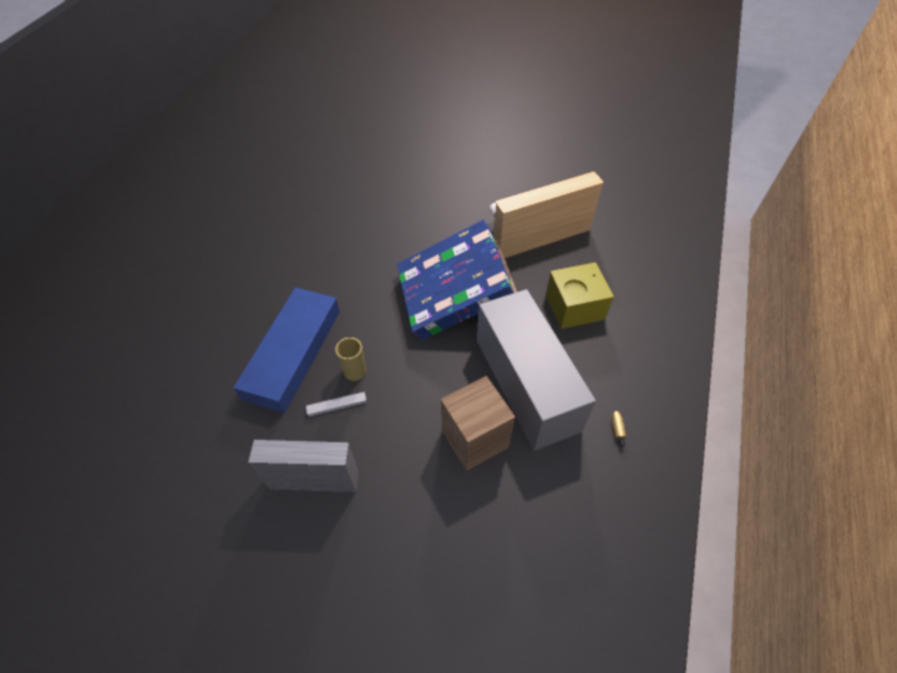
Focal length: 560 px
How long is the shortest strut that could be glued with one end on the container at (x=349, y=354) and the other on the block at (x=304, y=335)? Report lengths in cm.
4.2 cm
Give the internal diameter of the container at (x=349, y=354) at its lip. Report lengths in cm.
2.8 cm
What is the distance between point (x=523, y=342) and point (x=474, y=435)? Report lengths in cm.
13.0 cm
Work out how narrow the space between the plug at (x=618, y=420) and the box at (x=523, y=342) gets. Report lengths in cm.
3.6 cm
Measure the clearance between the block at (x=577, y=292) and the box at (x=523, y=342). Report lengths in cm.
4.8 cm
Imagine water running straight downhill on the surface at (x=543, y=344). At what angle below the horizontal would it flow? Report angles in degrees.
0 degrees
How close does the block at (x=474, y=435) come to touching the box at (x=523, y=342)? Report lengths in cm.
2.5 cm
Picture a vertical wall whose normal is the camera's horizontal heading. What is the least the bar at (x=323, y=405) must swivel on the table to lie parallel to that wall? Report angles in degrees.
15 degrees
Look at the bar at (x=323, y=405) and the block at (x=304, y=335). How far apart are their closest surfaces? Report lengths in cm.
2.3 cm
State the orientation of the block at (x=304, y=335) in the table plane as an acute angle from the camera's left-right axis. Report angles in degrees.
72 degrees
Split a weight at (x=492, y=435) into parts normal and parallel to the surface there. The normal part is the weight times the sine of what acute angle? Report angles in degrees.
1 degree
